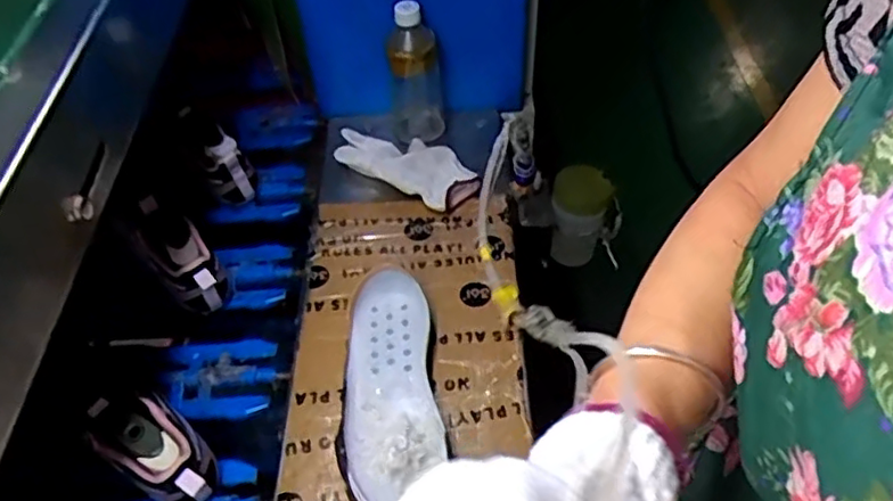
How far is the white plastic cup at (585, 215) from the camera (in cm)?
94.4
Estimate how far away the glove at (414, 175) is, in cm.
86.6
